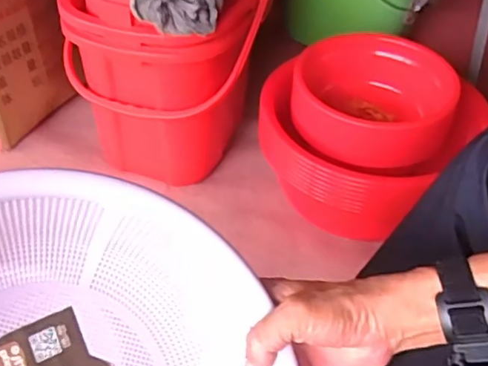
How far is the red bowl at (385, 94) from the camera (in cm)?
93.5
